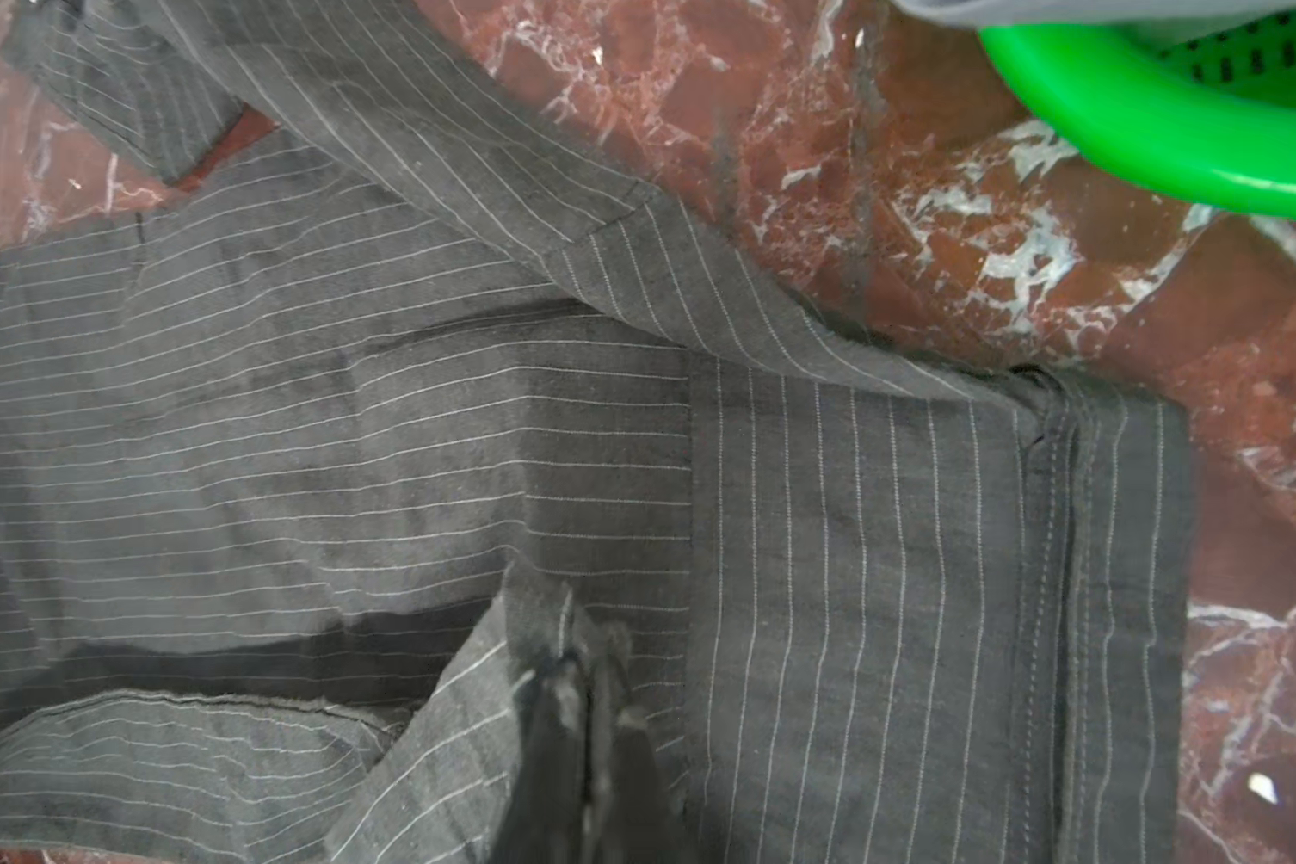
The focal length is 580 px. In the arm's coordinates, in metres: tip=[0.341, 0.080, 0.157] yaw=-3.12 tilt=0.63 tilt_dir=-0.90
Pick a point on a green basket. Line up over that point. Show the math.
Green basket: at (1263, 156)
Spot straight below the gripper: (720, 499)
Gap right in the image ≈ 0.109 m
Gap up in the image ≈ 0.083 m
Image right, in the arm's axes = (cos(yaw), sin(yaw)) = (cos(-3.12), sin(-3.12)) = (-1.000, -0.022)
Image up, in the arm's axes = (-sin(yaw), cos(yaw)) = (0.022, -1.000)
Move = gap right × image right + gap up × image up = 0.109 × (-1.000, -0.022) + 0.083 × (0.022, -1.000) = (-0.107, -0.085) m
New position = tip + move = (0.341, 0.080) + (-0.107, -0.085) = (0.234, -0.005) m
Distance to move = √((-0.107)² + (-0.085)²) = 0.137 m
Lined up before moving (within 0.02 m)? 0.137 ≥ 0.02, so no
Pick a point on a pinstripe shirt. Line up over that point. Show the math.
Pinstripe shirt: at (403, 374)
Spot straight below the gripper: (720, 499)
Gap right in the image ≈ -0.145 m
Gap up in the image ≈ 0.045 m
Image right, in the arm's axes = (cos(yaw), sin(yaw)) = (cos(-3.12), sin(-3.12)) = (-1.000, -0.022)
Image up, in the arm's axes = (-sin(yaw), cos(yaw)) = (0.022, -1.000)
Move = gap right × image right + gap up × image up = -0.145 × (-1.000, -0.022) + 0.045 × (0.022, -1.000) = (0.146, -0.042) m
New position = tip + move = (0.341, 0.080) + (0.146, -0.042) = (0.487, 0.038) m
Distance to move = √(0.146² + (-0.042)²) = 0.152 m
Lined up before moving (within 0.02 m)? 0.152 ≥ 0.02, so no
